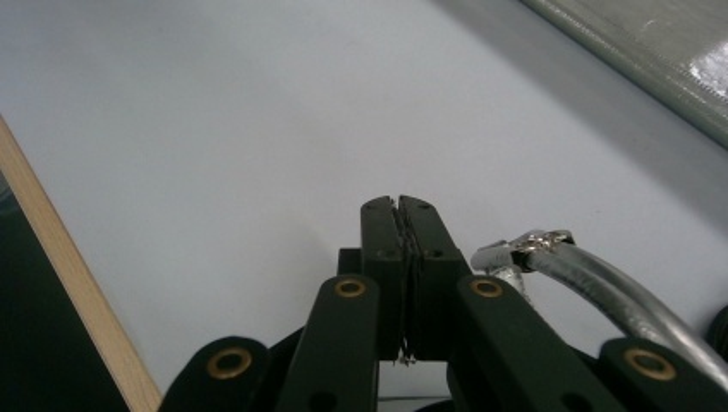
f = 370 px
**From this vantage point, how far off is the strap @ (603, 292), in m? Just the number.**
0.063

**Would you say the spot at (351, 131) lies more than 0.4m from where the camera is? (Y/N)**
N

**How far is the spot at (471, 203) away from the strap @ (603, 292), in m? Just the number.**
0.098

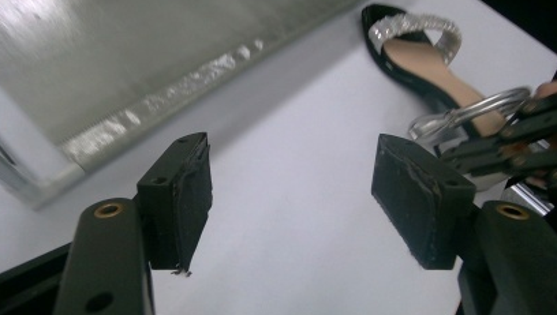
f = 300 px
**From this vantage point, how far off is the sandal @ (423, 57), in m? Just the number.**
0.331

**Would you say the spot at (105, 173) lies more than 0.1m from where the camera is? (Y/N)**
Y

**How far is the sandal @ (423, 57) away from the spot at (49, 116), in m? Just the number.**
0.355

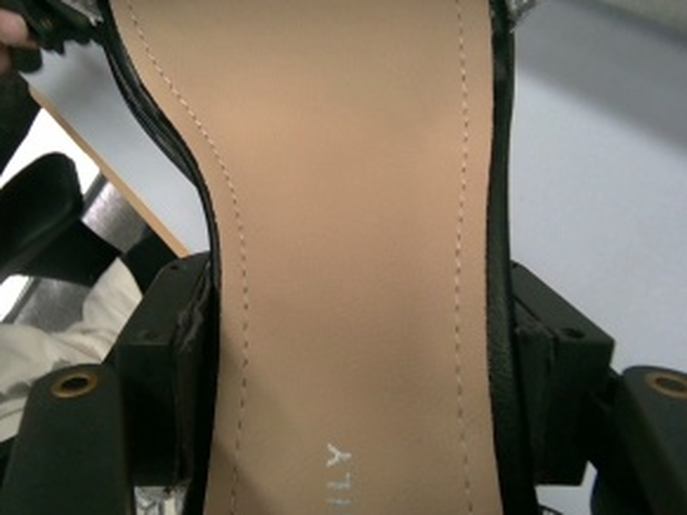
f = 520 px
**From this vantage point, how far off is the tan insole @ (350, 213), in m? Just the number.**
0.080

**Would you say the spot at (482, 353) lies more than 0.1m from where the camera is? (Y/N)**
N

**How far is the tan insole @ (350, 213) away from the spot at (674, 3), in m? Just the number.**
0.268

